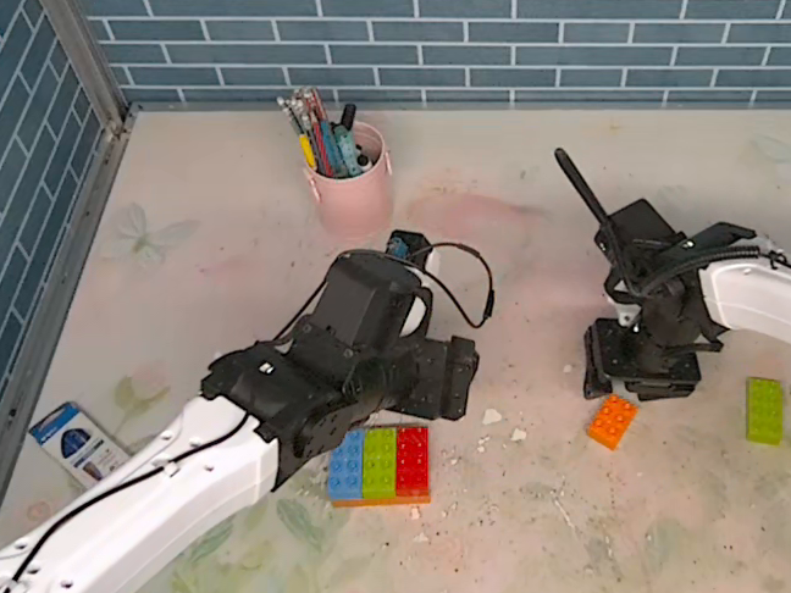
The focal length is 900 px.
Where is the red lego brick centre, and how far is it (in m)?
(416, 466), 0.875 m
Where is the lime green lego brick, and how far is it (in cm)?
(380, 448), 88.5 cm
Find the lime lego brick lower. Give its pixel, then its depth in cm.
(764, 397), 95.1 cm
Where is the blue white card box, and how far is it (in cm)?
(86, 452), 90.6 cm
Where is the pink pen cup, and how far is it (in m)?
(355, 206), 1.064 m
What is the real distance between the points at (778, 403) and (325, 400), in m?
0.561
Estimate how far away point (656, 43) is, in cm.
119.0
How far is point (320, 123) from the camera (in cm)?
100.4
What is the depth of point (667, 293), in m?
0.726
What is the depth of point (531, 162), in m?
1.180
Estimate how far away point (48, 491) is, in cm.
90.0
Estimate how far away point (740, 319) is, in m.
0.686
